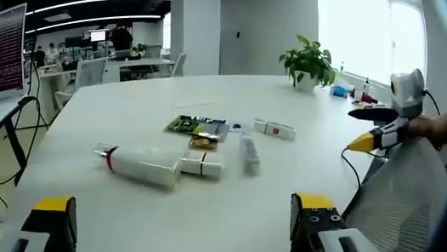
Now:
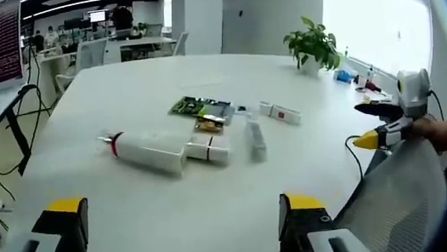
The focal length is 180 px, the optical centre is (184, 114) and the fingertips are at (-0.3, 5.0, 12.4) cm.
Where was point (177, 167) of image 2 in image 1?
[170, 180]
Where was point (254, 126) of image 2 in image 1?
[248, 142]
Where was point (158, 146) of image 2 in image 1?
[152, 160]
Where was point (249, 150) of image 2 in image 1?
[242, 164]
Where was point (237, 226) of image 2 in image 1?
[231, 238]
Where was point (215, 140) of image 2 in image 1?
[208, 155]
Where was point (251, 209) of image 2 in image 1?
[245, 221]
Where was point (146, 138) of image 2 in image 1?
[141, 153]
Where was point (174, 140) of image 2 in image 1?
[169, 156]
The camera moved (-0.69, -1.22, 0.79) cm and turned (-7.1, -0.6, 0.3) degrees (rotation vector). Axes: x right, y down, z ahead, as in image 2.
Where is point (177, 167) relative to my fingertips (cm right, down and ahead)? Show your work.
Same point in image 1: (170, 180)
Lens distortion: too large to triangulate
Estimated depth: about 27.1 cm
Right of the camera: about -1.1 cm
Down from the camera: about 8.2 cm
From the fingertips = (right, down, depth) - fingertips = (-1.1, 8.2, 27.1) - (-0.3, 5.0, 12.4) = (-0.8, 3.2, 14.7) cm
If I closed now, would that point be between the fingertips? no
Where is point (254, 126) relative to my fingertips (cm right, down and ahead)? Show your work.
Same point in image 1: (248, 142)
Lens distortion: small
With the camera's turn undone = (248, 142) rotated by (7.1, 0.6, -0.3) degrees = (249, 119)
Disparity in y = 119 - 126 = -7 px, too small to triangulate
Estimated depth: about 34.8 cm
Right of the camera: about 14.3 cm
Down from the camera: about 2.4 cm
From the fingertips = (right, down, depth) - fingertips = (14.3, 2.4, 34.8) - (-0.3, 5.0, 12.4) = (14.6, -2.6, 22.4) cm
If I closed now, would that point be between the fingertips? no
